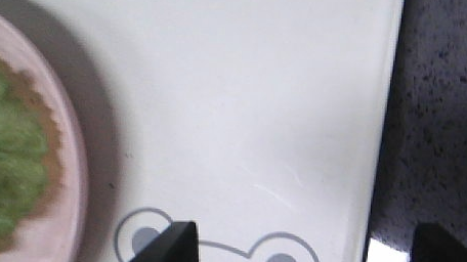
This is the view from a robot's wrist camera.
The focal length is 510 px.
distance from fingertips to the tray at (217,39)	0.151 metres
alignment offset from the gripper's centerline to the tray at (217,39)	left 0.041 metres, up 0.026 metres
